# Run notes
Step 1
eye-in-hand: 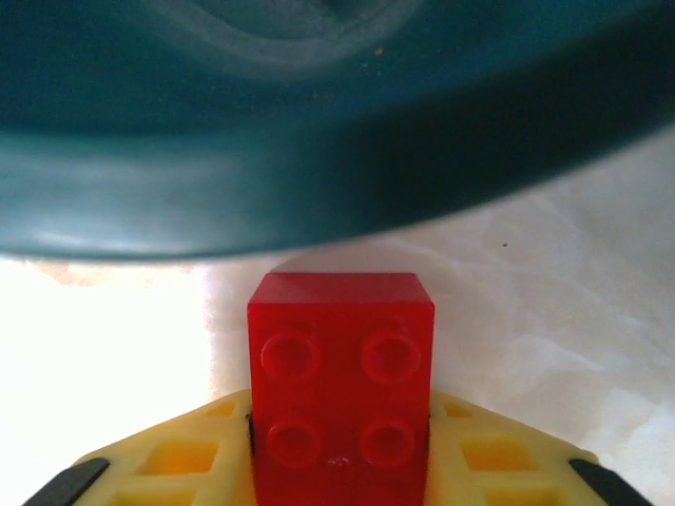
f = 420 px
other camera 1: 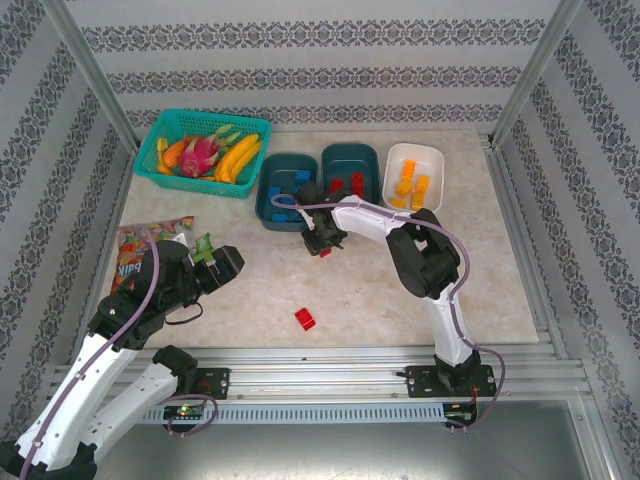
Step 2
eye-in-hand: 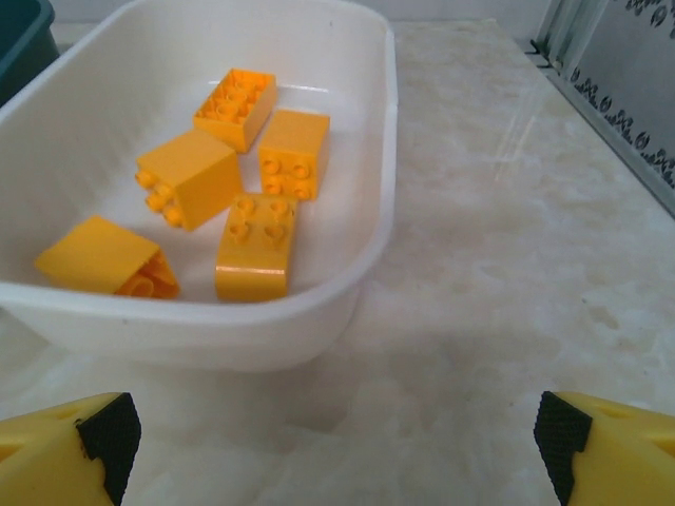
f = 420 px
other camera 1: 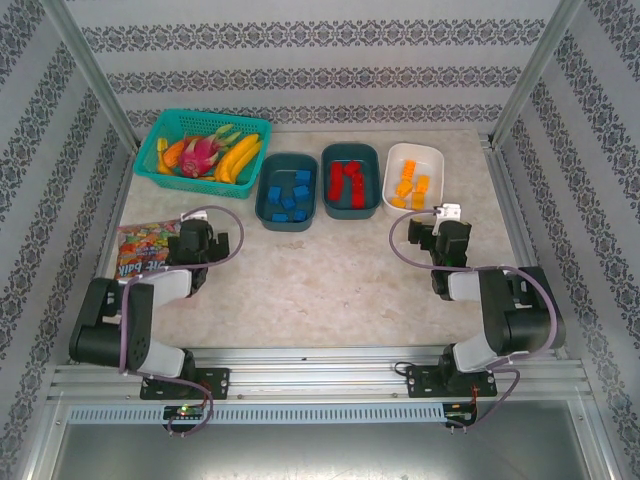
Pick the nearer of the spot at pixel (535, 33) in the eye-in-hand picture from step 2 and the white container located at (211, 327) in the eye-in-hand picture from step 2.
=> white container located at (211, 327) in the eye-in-hand picture from step 2
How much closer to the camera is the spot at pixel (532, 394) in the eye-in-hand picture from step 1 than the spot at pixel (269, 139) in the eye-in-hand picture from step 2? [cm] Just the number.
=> 12
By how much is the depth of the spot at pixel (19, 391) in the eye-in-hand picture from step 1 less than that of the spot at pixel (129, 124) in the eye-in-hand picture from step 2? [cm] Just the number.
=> 16
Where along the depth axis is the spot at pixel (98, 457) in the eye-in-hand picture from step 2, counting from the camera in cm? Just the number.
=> 8
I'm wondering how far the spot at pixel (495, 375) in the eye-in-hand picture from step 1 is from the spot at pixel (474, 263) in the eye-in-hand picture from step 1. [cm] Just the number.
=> 3
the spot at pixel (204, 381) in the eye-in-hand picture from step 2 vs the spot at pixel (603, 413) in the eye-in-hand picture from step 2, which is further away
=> spot at pixel (204, 381) in the eye-in-hand picture from step 2
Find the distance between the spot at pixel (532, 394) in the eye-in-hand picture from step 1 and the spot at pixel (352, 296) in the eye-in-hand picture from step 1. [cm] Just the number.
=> 5
